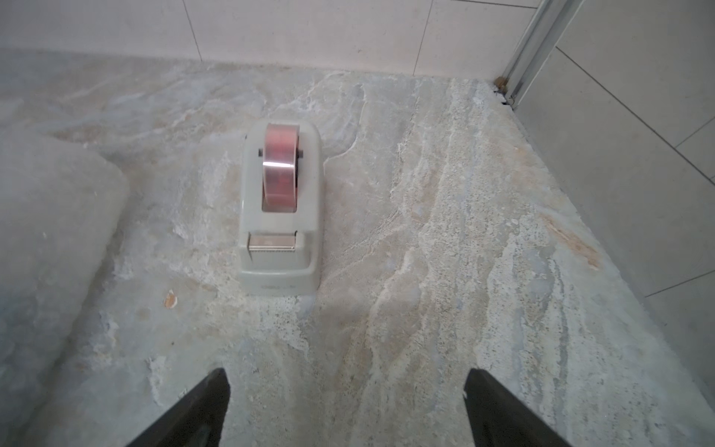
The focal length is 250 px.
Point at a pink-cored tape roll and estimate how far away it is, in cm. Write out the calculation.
Pixel: (281, 134)
Endpoints: (262, 167), (296, 168)
Size in pixels = sqrt((296 - 262)**2 + (168 - 167)**2) = 34 px
Physical size ~ 2.1 cm
Depth = focal length * physical size / size in pixels = 250 * 2.1 / 34 = 15.4 cm
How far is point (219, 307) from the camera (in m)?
0.16
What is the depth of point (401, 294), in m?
0.18
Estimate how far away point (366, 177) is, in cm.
24.1
